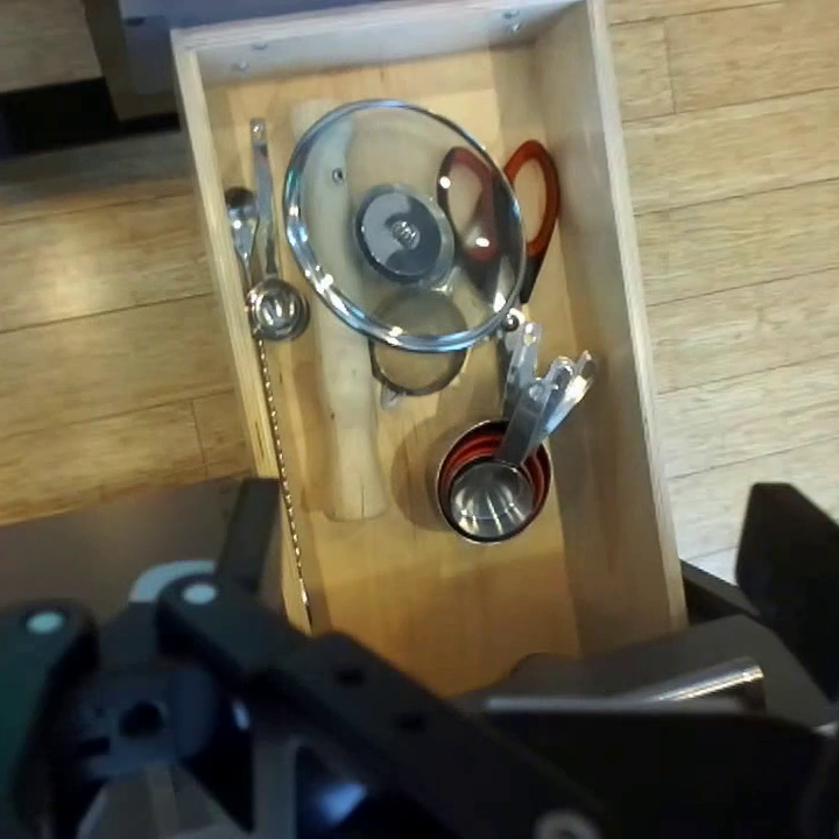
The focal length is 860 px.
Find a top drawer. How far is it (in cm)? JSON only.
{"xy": [453, 604], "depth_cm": 64.6}
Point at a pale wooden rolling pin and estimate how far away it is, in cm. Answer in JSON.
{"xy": [345, 371], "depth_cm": 57.0}
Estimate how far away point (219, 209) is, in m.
0.504
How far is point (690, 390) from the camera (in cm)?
122.4
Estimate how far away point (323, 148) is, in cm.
55.4
